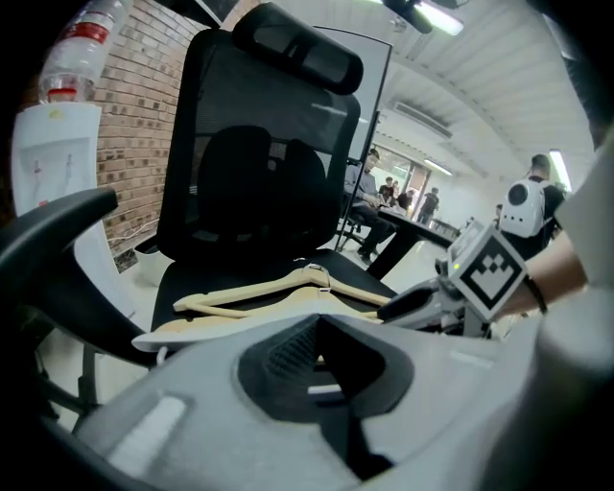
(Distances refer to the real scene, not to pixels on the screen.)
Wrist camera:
(1) Measure how far point (441, 221) and point (407, 129) are from each other. Tell me briefly.
Solution: My estimate is 277 cm.
(2) Seen from the camera, which is farther off, point (324, 275) or point (413, 123)? Tell me briefly.
Solution: Looks like point (413, 123).
(3) What's the camera depth reading for point (407, 129)? Tell me briefly.
Solution: Estimated at 244 cm.
(4) How much farther off is point (441, 221) than point (368, 164)? Tell me briefly.
Solution: Point (441, 221) is farther by 206 cm.
(5) Guess how far point (436, 177) is from the lens. Tell me briefly.
Solution: 318 cm, roughly.
(6) What's the range from the camera to point (435, 193)? Tell me briefly.
Solution: It's about 314 cm away.
